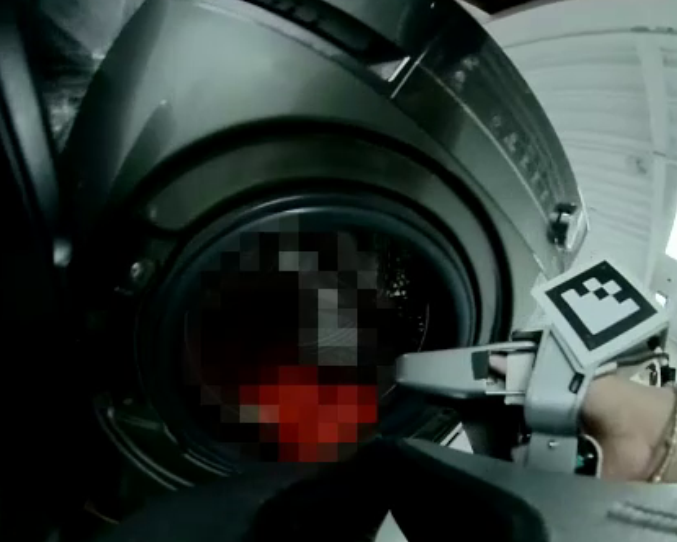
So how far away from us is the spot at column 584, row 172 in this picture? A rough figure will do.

About 6 ft.

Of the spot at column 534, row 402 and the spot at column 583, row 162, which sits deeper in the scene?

The spot at column 583, row 162.

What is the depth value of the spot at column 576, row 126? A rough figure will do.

About 5 ft.

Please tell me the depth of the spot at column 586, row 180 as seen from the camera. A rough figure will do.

About 6 ft.

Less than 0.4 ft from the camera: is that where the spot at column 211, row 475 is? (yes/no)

No.

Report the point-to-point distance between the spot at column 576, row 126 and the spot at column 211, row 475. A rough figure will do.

About 10 ft.

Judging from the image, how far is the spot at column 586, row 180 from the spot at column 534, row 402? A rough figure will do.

About 11 ft.

